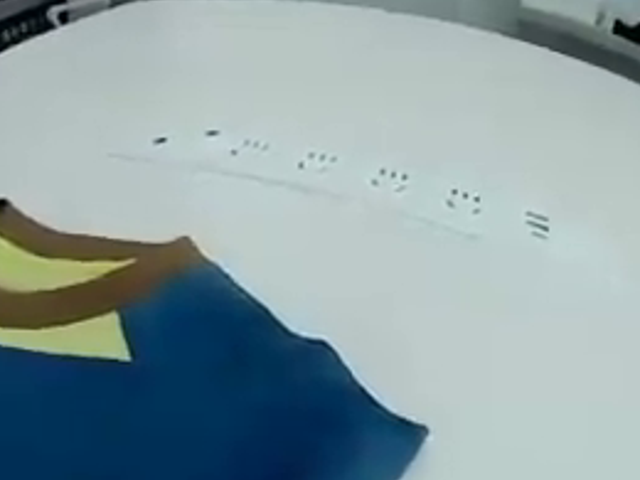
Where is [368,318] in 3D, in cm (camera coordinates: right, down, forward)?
(1.8, 2.9, 19.5)

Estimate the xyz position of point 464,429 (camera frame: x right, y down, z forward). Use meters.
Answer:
(0.049, 0.058, 0.156)

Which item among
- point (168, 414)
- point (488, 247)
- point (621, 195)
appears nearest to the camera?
point (168, 414)

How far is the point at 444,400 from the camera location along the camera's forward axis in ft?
0.545

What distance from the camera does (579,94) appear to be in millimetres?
525

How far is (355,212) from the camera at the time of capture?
25.7 cm

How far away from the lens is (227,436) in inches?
5.40

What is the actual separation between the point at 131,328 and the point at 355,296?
0.087m

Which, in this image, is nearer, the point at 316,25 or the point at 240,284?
the point at 240,284

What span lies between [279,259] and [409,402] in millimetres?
87

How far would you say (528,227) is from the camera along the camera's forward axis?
26.4 cm

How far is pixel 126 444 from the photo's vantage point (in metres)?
0.133

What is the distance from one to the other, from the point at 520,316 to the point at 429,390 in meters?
0.062

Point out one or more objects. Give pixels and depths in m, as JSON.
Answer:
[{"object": "white table", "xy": [589, 387], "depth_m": 0.176}]

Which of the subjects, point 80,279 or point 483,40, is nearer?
point 80,279

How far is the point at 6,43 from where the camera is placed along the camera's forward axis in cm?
174.2

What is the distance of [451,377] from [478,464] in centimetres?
3.5

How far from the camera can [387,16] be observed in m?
0.752
